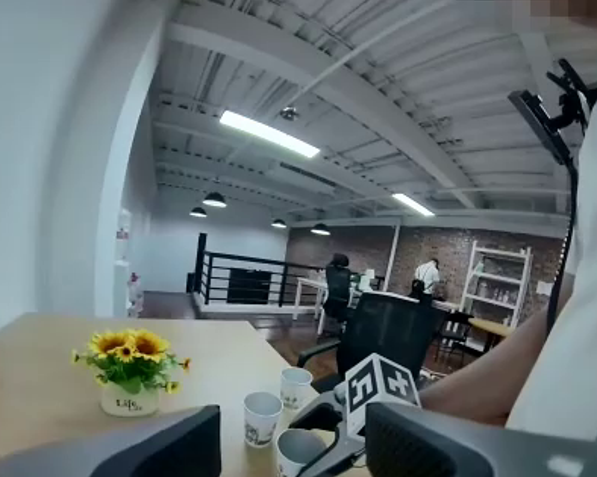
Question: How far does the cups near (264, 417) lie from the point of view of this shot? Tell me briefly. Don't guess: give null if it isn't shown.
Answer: The distance from the camera to the cups near (264, 417) is 30.0 centimetres.

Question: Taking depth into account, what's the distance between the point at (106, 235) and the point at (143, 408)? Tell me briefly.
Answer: distance from the point at (106, 235) to the point at (143, 408) is roughly 123.1 centimetres

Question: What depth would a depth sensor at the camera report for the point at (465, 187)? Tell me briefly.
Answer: From where the picture was taken, the point at (465, 187) is about 333.3 centimetres away.

